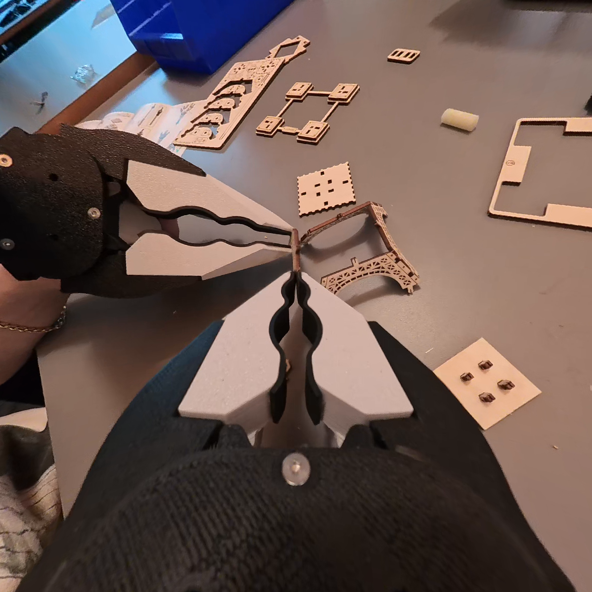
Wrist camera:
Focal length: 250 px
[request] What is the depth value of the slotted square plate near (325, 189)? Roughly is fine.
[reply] 21 cm from the camera.
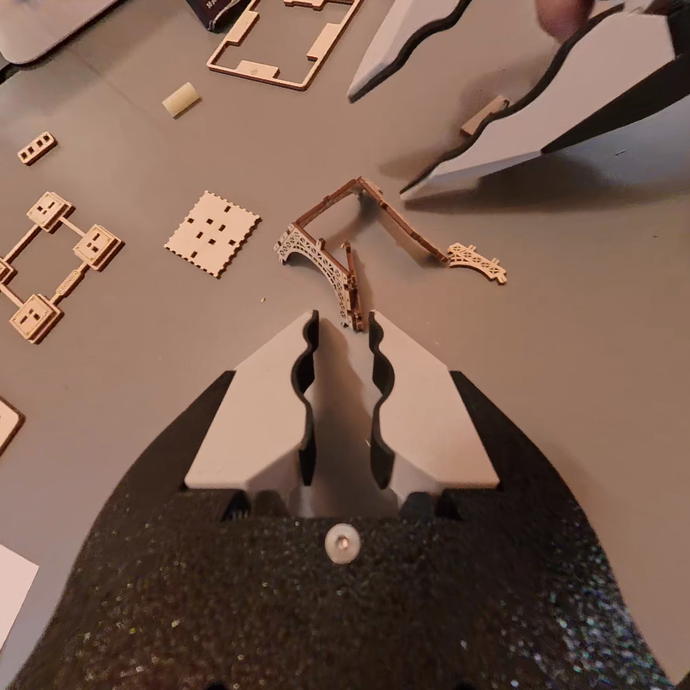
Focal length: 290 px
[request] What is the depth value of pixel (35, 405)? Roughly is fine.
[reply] 17 cm from the camera.
